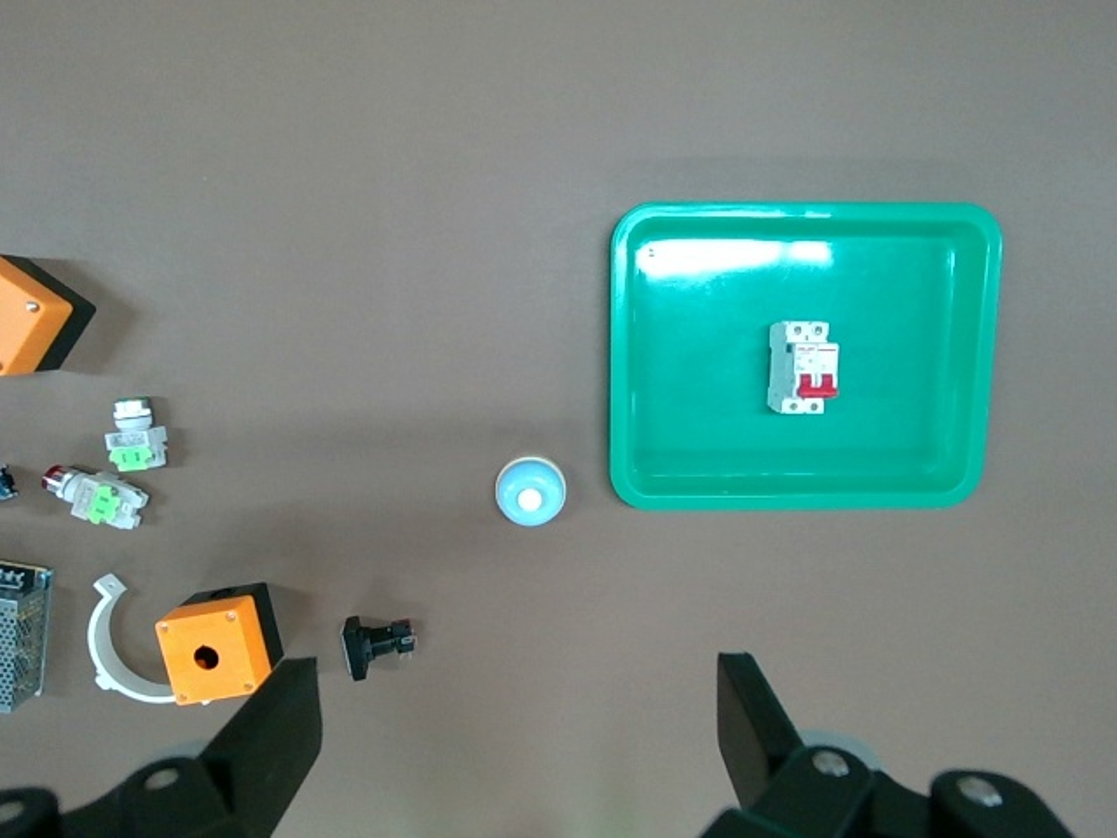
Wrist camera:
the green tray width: 33 cm
